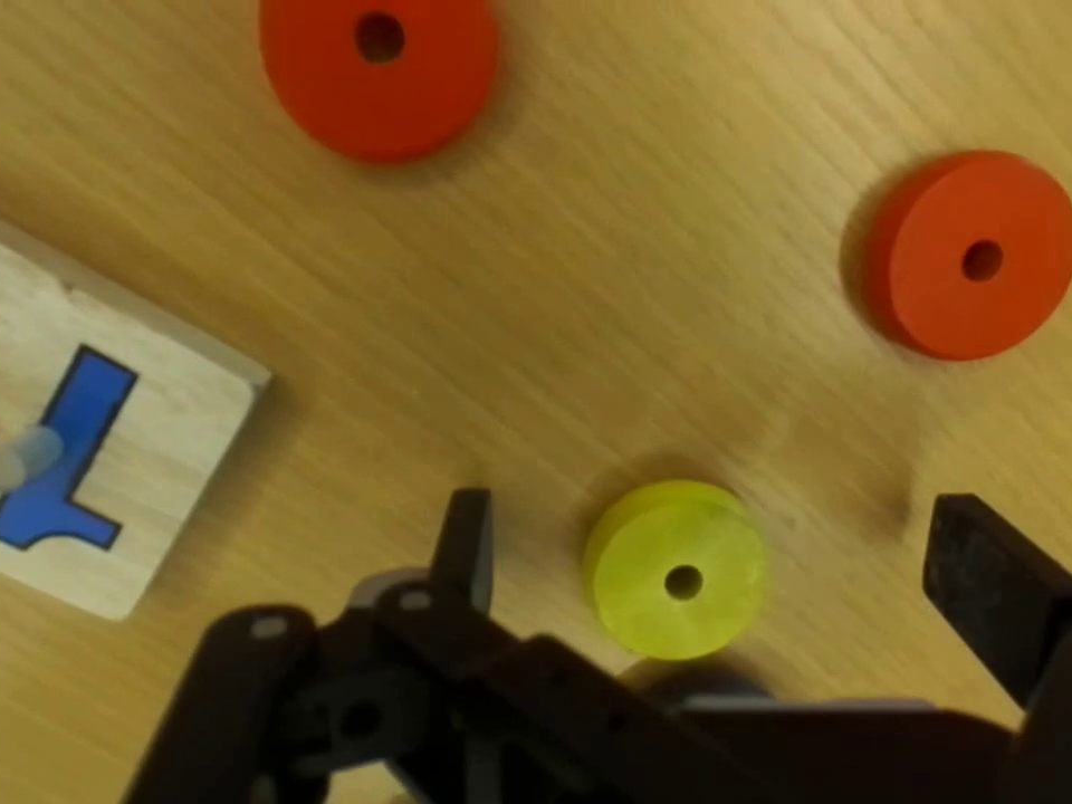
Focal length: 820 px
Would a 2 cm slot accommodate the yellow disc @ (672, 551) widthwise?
No
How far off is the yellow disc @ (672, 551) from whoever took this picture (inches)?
6.2 in
